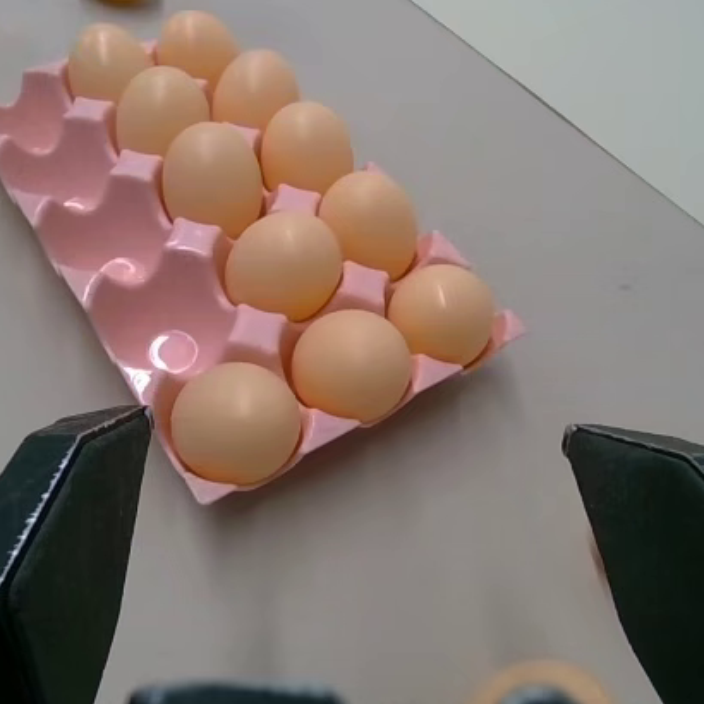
the egg seen at x=237, y=412 measured width (centimetres): 3.9
